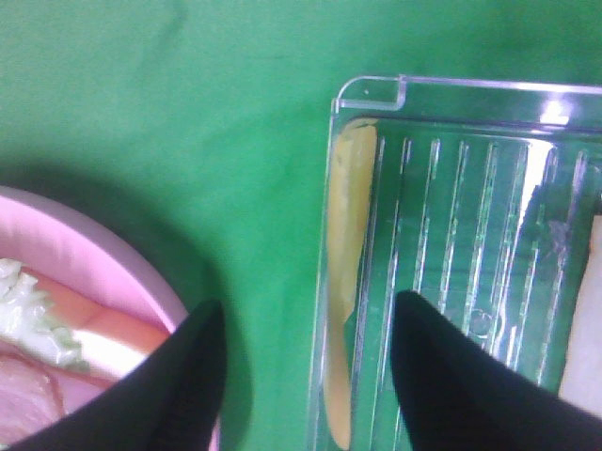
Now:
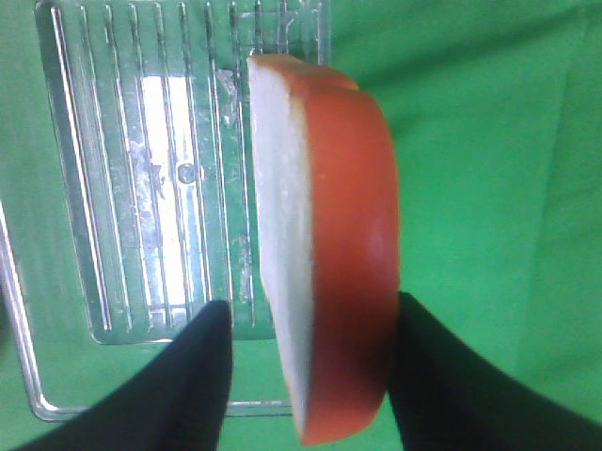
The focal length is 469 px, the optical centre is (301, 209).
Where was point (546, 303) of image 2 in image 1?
out of view
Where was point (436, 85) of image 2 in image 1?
out of view
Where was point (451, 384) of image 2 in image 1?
on the gripper
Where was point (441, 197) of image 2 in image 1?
out of view
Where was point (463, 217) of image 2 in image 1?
out of view
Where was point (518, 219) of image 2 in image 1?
out of view
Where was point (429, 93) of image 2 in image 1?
out of view
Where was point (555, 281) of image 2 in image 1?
out of view
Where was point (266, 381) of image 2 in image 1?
out of view
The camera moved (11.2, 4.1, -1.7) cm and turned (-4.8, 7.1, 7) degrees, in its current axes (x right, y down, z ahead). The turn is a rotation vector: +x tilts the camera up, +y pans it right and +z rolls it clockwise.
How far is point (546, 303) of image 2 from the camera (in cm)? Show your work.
Match in image 1: out of view, so can't triangulate
Depth ≈ 25.8 cm
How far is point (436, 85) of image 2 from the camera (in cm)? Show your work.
Match in image 1: out of view, so can't triangulate
Depth ≈ 22.2 cm
